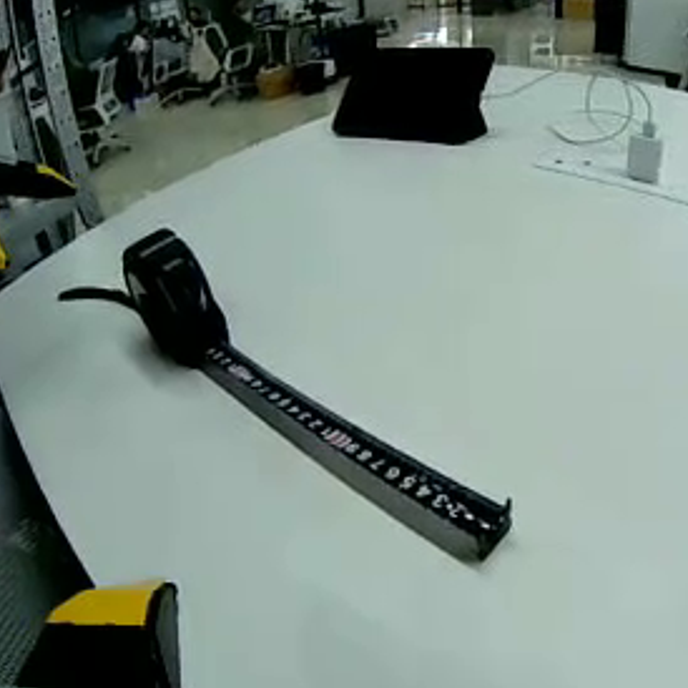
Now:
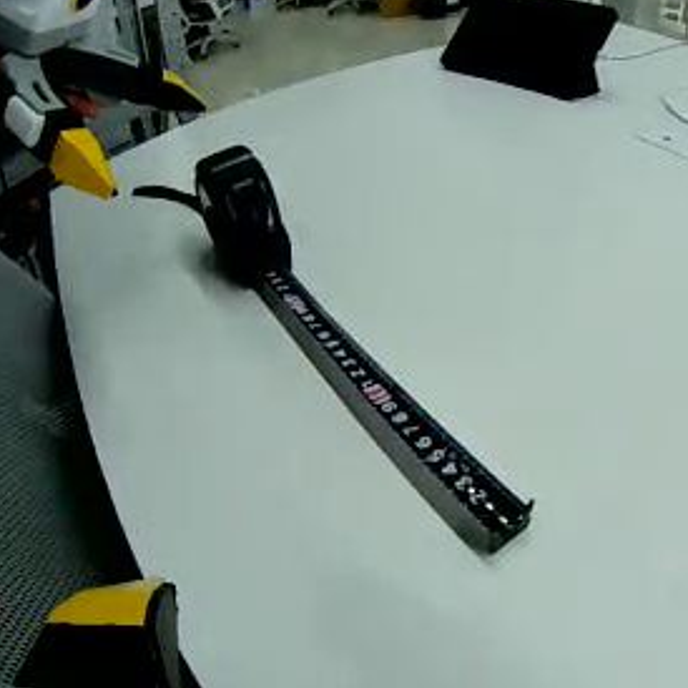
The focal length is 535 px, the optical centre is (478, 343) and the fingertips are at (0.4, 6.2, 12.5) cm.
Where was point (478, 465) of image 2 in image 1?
[449, 482]
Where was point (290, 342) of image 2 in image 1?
[242, 410]
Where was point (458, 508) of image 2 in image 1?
[440, 525]
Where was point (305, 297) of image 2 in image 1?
[248, 365]
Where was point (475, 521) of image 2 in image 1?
[459, 533]
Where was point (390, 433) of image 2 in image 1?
[358, 470]
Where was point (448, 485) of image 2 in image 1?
[426, 506]
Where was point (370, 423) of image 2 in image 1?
[336, 466]
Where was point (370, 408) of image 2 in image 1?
[334, 452]
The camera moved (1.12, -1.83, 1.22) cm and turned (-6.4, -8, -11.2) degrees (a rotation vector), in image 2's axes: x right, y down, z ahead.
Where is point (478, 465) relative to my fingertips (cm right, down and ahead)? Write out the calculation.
Match in image 1: (449, 482)
Lens distortion: small
With the camera's turn undone = (449, 482) rotated by (6.4, 8, 11.2) degrees = (503, 419)
Disparity in y = 419 − 465 = -46 px
Pixels from centre = 419 − 343 = 76 px
Depth = (focal length × move down − pixels from centre × move ahead) ÷ disparity = (535 × (-1.83) − 76 × 1.22) ÷ (-46) = (-979.05 − 92.72) ÷ (-46) = -1071.77 ÷ (-46) = 23.3 cm
Right of the camera = (x − centre x) × depth ÷ focal length = (478 − 478) × 23.3 ÷ 535 = 0.0 cm
Down from the camera = (y − centre y) × depth ÷ focal length = (465 − 343) × 23.3 ÷ 535 = 5.3 cm
From the fingertips = (right, down, depth) − fingertips = (0.0, 5.3, 23.3) − (0.4, 6.2, 12.5) = (-0.4, -0.9, 10.8) cm
Is that point where the fingertips would close? no
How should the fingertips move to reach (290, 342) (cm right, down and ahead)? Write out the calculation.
Match in image 1: (242, 410)
Lens distortion: too large to triangulate
Estimated depth ≈ 31.4 cm
Right of the camera ≈ -11.6 cm
Down from the camera ≈ -0.1 cm
From the fingertips = (right, down, depth) − fingertips = (-11.6, -0.1, 31.4) − (0.4, 6.2, 12.5) = (-12.0, -6.3, 18.9) cm
Is that point where the fingertips would close? no
